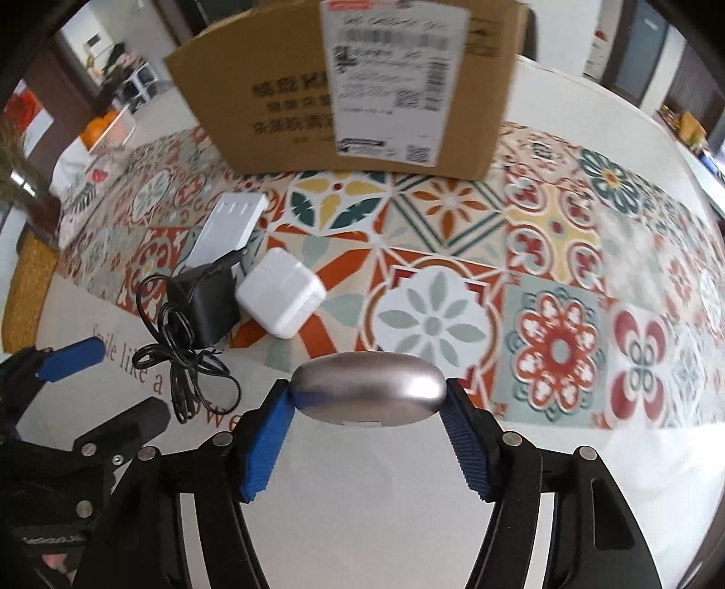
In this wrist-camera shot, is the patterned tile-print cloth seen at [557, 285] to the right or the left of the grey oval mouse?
Right
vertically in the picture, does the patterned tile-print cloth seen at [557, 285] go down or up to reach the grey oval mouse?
Down
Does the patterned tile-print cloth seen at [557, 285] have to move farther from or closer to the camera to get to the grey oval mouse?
Closer
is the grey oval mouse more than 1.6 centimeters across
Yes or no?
Yes
